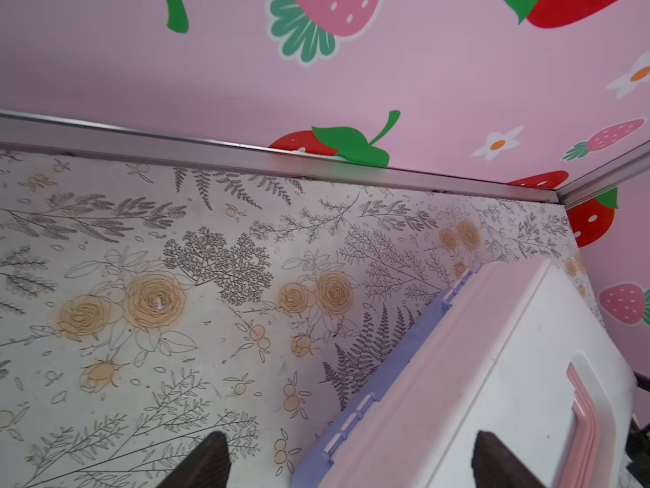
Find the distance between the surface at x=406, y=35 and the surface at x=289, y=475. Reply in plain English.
Best guess: 13.1 inches.
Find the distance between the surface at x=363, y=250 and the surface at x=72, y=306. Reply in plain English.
Best guess: 9.4 inches.
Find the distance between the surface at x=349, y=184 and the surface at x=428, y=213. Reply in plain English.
Best guess: 4.3 inches.
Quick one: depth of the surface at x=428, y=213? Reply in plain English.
I'd say 15.1 inches.
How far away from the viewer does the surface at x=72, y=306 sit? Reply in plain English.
I'd estimate 8.9 inches.
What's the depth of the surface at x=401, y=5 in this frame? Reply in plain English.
9.1 inches.
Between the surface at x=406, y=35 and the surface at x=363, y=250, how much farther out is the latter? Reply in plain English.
3.0 inches behind.
